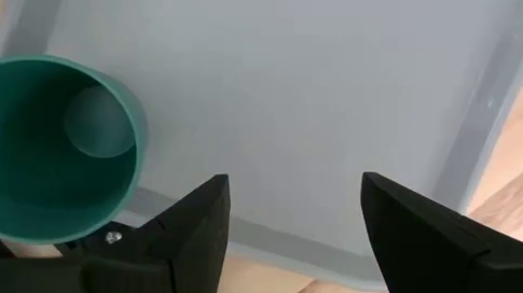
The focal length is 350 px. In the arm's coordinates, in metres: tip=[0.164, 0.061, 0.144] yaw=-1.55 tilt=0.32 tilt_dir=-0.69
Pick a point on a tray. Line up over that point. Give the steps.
Tray: pixel (320, 51)
Spot straight below the gripper: (233, 133)
Gap right in the image ≈ 0.066 m
Gap up in the image ≈ 0.062 m
Image right, in the arm's axes = (cos(yaw), sin(yaw)) = (cos(-1.55), sin(-1.55)) = (0.021, -1.000)
Image up, in the arm's axes = (-sin(yaw), cos(yaw)) = (1.000, 0.021)
Move = gap right × image right + gap up × image up = 0.066 × (0.021, -1.000) + 0.062 × (1.000, 0.021) = (0.063, -0.065) m
Target = tip + move = (0.164, 0.061) + (0.063, -0.065) = (0.227, -0.004) m
Length of the move = √(0.063² + (-0.065)²) = 0.091 m
Already lined up (within 0.02 m)? 0.091 ≥ 0.02, so no
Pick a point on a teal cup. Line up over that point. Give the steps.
Teal cup: pixel (38, 139)
Spot straight below the gripper: (233, 133)
Gap right in the image ≈ -0.117 m
Gap up in the image ≈ 0.004 m
Image right, in the arm's axes = (cos(yaw), sin(yaw)) = (cos(-1.55), sin(-1.55)) = (0.021, -1.000)
Image up, in the arm's axes = (-sin(yaw), cos(yaw)) = (1.000, 0.021)
Move = gap right × image right + gap up × image up = -0.117 × (0.021, -1.000) + 0.004 × (1.000, 0.021) = (0.002, 0.117) m
Target = tip + move = (0.164, 0.061) + (0.002, 0.117) = (0.166, 0.178) m
Length of the move = √(0.002² + 0.117²) = 0.117 m
Already lined up (within 0.02 m)? 0.117 ≥ 0.02, so no
